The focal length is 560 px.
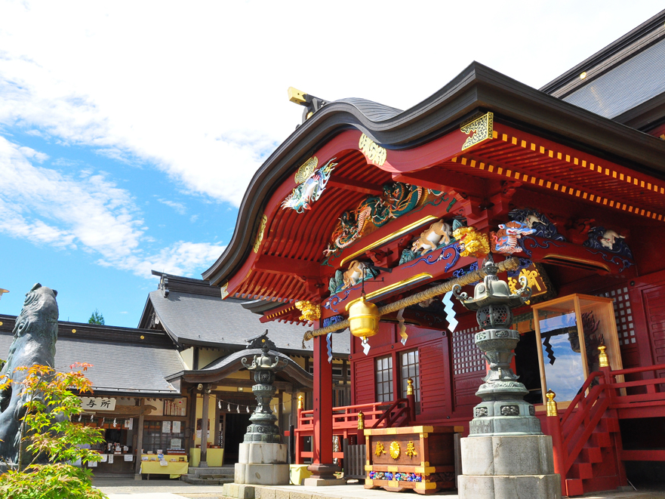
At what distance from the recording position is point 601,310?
7846mm

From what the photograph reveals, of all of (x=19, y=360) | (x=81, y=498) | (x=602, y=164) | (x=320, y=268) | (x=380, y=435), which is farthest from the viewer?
(x=320, y=268)

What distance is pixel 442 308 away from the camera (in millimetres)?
10491

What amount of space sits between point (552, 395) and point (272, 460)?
5.10m

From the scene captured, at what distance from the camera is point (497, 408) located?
5.16m

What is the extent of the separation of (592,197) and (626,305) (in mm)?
2044

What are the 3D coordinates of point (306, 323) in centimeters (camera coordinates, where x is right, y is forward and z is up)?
(-55, 1137, -152)

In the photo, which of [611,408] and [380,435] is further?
[380,435]

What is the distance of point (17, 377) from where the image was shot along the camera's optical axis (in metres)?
6.98

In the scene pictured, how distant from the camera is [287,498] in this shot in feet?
25.5

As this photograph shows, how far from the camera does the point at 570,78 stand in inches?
441

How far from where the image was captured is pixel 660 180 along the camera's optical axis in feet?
20.7

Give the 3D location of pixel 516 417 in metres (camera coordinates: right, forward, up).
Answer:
(1.66, 5.06, -1.52)

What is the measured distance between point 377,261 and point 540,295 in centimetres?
259

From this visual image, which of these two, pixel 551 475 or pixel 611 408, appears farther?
pixel 611 408

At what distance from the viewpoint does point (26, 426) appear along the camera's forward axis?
634 centimetres

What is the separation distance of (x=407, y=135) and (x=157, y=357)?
60.5ft

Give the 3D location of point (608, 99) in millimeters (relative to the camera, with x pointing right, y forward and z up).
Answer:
(4457, 9134, 2434)

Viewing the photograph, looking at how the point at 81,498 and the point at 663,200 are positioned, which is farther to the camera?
the point at 663,200

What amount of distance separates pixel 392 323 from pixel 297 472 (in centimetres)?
382

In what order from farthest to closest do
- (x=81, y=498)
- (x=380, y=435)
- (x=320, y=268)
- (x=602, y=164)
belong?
(x=320, y=268) → (x=380, y=435) → (x=602, y=164) → (x=81, y=498)

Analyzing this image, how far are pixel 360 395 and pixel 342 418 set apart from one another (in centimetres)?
91

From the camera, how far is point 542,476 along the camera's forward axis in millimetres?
4836
